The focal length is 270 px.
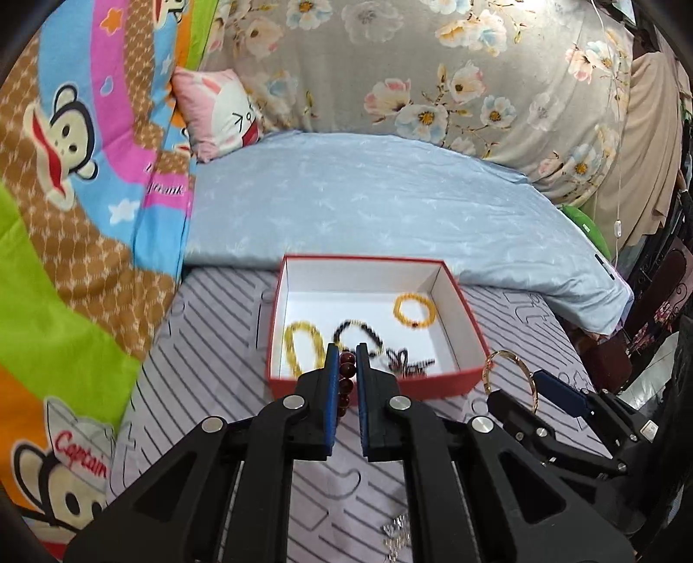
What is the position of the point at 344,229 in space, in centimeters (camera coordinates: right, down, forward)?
(-0.4, -9.1, 46.2)

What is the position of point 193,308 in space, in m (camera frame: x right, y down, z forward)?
(-0.217, 0.039, 0.334)

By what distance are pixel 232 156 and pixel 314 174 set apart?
317mm

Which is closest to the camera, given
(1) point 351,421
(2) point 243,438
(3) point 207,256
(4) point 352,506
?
(2) point 243,438

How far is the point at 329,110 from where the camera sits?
908 mm

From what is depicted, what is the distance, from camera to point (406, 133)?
98.3 centimetres

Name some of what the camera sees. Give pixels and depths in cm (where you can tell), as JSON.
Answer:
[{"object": "dark red bead bracelet", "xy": [347, 373]}, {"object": "red box", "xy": [419, 387], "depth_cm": 24.0}]

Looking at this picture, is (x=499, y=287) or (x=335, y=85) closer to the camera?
(x=499, y=287)

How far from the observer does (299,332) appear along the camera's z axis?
328 millimetres

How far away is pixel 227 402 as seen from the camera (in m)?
0.245

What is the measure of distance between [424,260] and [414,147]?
2.540 feet

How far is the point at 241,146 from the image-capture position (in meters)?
0.797

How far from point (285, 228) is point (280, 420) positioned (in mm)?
410

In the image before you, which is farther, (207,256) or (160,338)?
(207,256)

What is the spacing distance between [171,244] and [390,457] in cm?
43.8

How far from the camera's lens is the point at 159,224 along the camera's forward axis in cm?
37.0

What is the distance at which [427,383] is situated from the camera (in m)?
0.237

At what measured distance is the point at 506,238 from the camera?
53.8 cm
